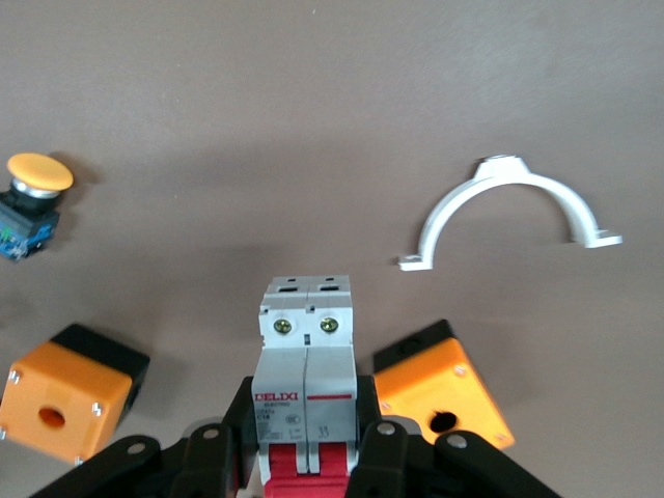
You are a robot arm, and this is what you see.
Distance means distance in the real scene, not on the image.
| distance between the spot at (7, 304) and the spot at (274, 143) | 28.4 centimeters |
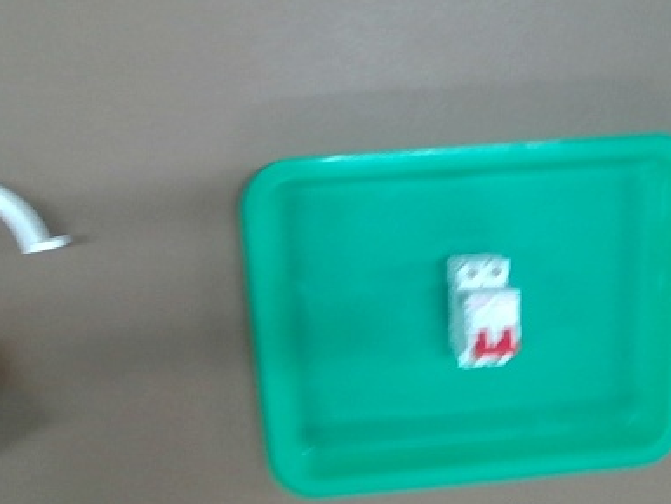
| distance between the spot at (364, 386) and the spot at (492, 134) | 21.9 centimeters |
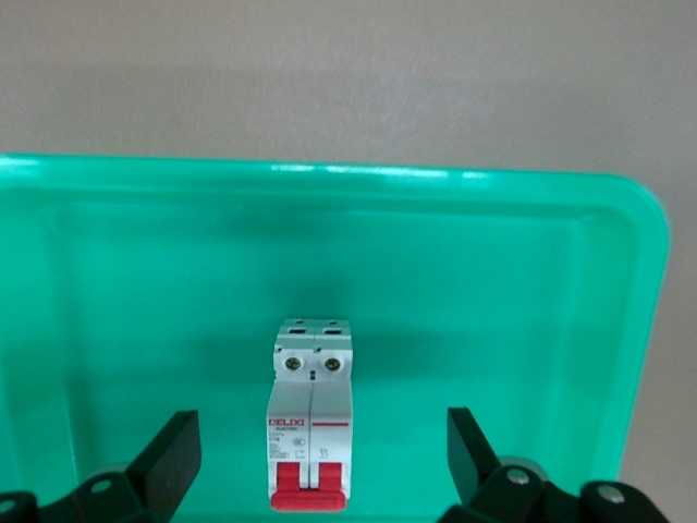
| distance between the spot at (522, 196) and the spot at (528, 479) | 12.8 centimeters |
